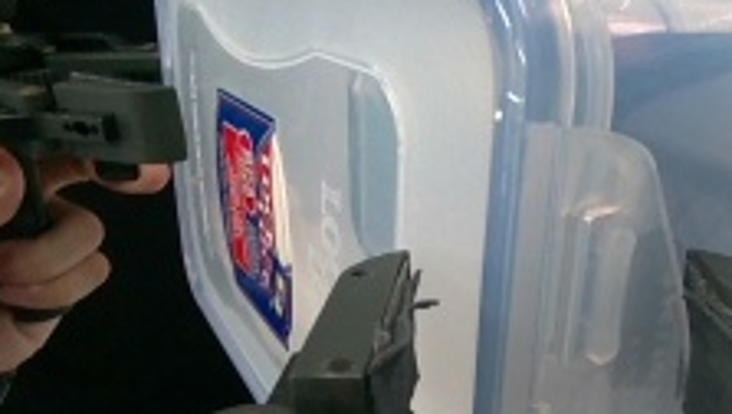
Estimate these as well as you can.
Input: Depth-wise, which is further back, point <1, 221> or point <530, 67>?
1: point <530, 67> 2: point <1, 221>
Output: 2: point <1, 221>
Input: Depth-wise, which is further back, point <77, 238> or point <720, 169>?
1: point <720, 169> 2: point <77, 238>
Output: 2: point <77, 238>
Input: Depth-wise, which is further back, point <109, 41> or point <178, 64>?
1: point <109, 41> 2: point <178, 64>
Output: 1: point <109, 41>
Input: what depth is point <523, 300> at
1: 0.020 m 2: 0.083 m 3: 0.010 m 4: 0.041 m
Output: 2: 0.083 m
